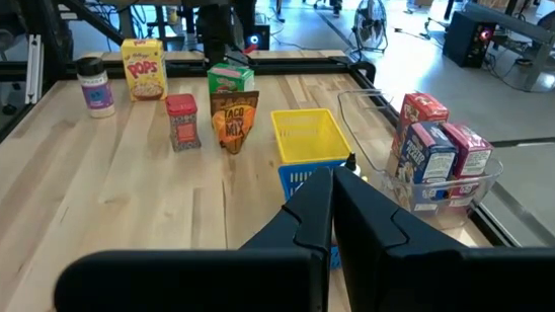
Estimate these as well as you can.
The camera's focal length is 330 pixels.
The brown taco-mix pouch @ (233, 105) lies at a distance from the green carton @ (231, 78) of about 5.8 cm.
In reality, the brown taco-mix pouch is 6.8 cm wide.
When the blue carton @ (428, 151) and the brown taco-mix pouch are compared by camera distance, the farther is the brown taco-mix pouch.
